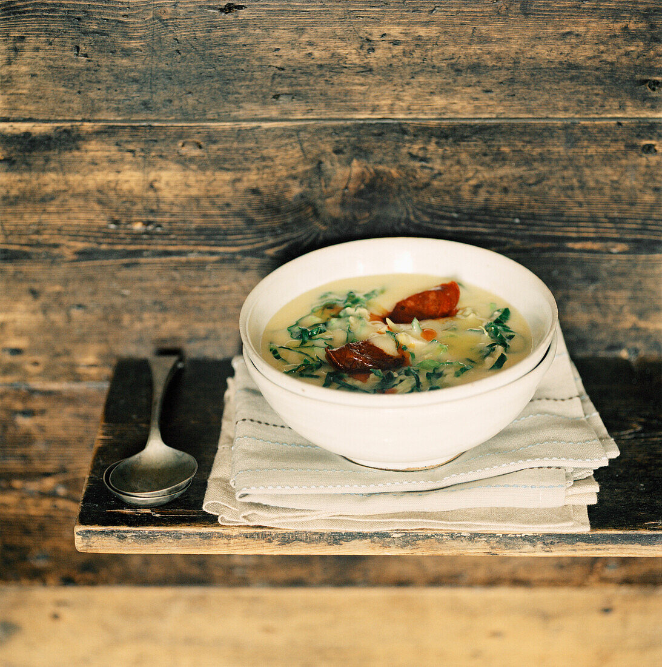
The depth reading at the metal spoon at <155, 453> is 59.0 cm.
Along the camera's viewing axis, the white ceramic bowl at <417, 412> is 48.0 cm out.
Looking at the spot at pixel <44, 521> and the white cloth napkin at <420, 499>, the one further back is the spot at pixel <44, 521>.
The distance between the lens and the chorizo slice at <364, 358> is 52.7 cm.
